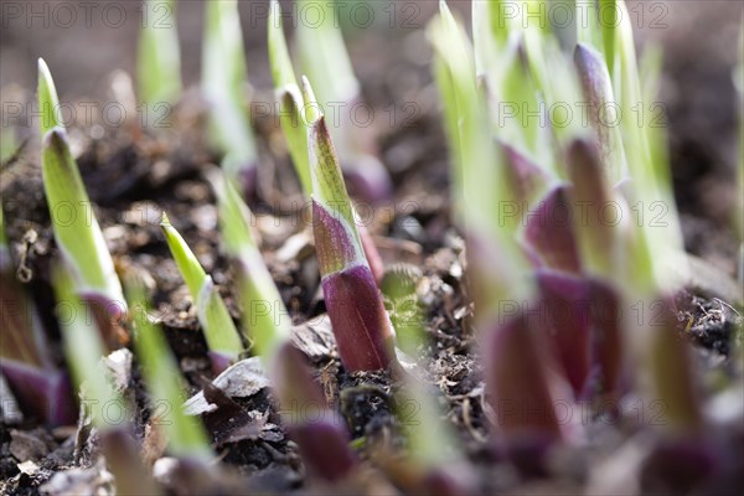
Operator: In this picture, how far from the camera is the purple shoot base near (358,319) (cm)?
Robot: 27.9
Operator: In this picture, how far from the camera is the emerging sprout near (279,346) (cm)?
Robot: 23.6
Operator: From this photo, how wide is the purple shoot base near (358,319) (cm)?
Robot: 1.1
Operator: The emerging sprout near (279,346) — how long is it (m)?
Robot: 0.059
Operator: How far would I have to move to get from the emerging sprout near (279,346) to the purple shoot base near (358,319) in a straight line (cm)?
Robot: 4.5
